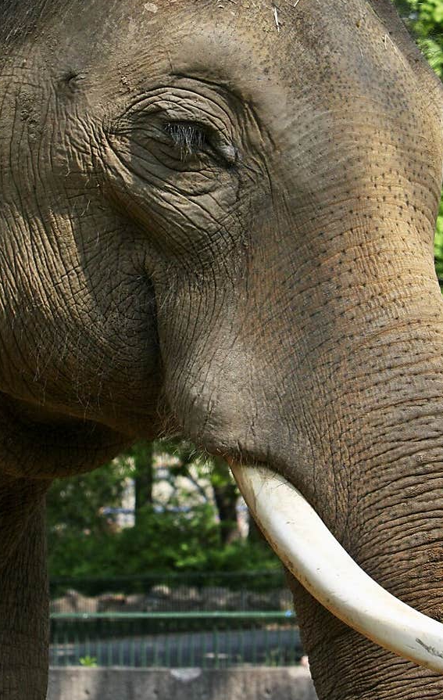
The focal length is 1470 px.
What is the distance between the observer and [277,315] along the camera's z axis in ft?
9.03

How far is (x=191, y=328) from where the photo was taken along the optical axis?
2.84 metres

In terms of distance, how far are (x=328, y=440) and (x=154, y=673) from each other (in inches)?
395

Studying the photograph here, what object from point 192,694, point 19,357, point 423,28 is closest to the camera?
point 19,357

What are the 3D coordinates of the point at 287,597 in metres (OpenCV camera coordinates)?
(0.89, 3.32, 19.91)

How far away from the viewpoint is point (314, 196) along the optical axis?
277 centimetres

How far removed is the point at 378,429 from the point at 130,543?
817 inches

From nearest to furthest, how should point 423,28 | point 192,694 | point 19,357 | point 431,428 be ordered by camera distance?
1. point 431,428
2. point 19,357
3. point 423,28
4. point 192,694

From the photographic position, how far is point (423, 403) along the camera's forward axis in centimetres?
260

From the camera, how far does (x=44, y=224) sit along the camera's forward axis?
3042 millimetres

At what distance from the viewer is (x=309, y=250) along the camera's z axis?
9.02ft

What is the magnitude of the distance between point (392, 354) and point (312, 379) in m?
0.16

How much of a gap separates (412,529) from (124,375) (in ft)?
2.47

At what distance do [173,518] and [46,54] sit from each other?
21.4 metres

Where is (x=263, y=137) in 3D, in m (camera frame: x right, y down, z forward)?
(0.08, -0.41, 2.82)

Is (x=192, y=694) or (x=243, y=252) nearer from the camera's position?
(x=243, y=252)

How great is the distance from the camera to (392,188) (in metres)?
2.78

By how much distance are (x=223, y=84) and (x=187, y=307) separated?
1.43 ft

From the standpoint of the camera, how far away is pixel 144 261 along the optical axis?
2947mm

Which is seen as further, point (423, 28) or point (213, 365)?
point (423, 28)

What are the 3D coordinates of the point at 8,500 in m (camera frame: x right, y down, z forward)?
(-0.58, 0.41, 4.00)

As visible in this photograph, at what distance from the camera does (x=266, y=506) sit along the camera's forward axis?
2.65 metres
